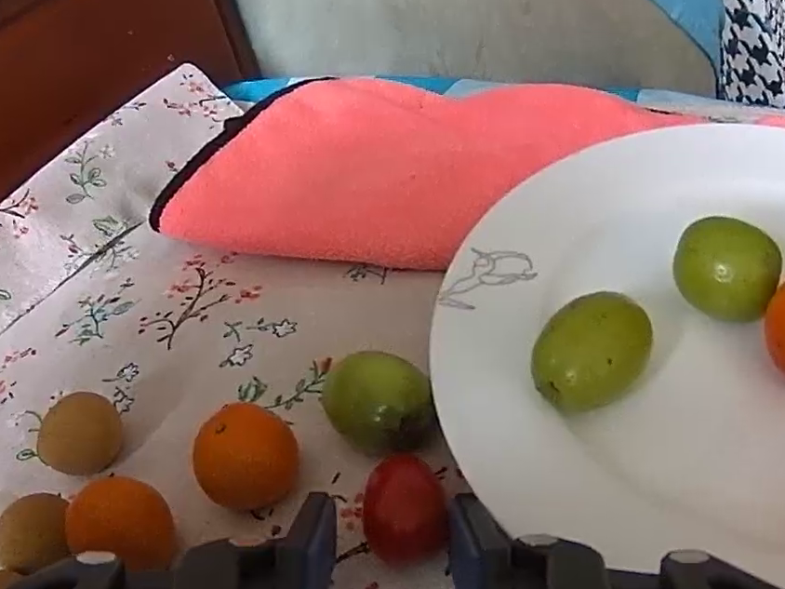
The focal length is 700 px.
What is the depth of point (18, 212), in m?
0.32
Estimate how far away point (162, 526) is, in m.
0.17
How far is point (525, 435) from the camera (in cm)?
17.4
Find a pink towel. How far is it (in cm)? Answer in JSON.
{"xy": [339, 168], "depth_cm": 27.4}
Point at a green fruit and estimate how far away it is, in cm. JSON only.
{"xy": [592, 349], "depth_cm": 16.9}
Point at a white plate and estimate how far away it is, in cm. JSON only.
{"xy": [721, 459], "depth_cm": 16.1}
